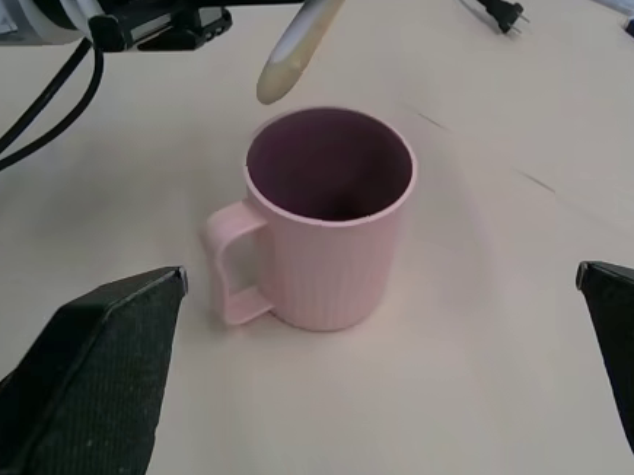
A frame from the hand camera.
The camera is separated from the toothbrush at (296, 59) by 241 millimeters.
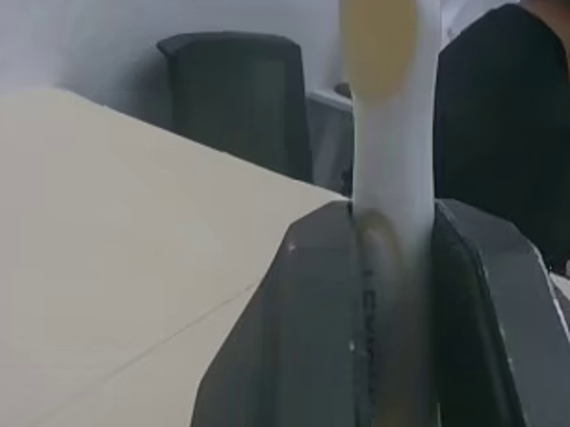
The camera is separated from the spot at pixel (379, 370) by 85 millimeters.
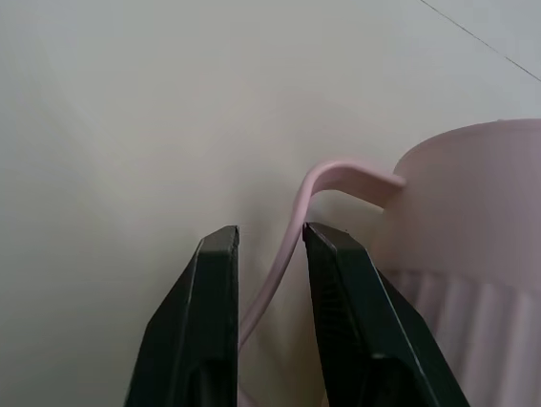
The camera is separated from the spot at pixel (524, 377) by 69 millimeters.
